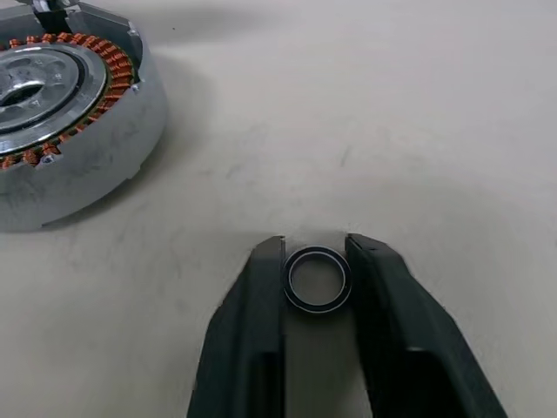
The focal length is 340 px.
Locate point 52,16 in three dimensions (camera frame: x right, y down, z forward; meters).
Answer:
(-0.090, -0.079, 0.138)

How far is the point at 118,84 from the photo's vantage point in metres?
0.119

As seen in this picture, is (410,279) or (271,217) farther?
(271,217)

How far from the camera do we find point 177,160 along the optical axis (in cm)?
12.7

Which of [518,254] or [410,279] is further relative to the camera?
[518,254]

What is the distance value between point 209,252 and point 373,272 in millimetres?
52

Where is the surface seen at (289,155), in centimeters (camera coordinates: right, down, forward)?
(0.5, -2.0, 12.6)

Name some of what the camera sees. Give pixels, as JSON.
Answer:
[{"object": "small ring", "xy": [318, 278]}]

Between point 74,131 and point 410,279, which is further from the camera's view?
point 74,131

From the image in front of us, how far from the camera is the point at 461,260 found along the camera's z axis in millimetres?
100

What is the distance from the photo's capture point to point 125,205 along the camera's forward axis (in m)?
0.117

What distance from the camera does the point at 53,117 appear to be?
0.356ft

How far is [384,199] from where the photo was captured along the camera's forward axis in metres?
0.113

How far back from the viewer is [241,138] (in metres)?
0.131

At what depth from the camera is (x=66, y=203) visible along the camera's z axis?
104 mm

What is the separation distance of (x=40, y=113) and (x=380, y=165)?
4.48 inches

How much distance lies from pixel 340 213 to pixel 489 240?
0.045 m

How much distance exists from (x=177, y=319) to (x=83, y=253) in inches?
1.53
